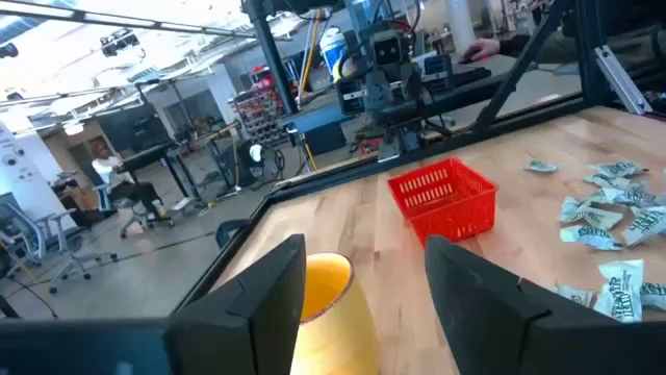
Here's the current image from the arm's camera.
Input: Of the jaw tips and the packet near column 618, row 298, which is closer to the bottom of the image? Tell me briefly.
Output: The packet near column 618, row 298 is nearer the bottom of the image than the jaw tips.
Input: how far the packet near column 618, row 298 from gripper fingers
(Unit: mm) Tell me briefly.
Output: 228 mm, roughly.
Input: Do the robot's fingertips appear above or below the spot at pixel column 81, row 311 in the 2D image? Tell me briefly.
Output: In the 2D image, the robot's fingertips are above the spot at pixel column 81, row 311.
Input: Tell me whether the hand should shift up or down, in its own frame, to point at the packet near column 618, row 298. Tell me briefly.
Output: Move the gripper down.
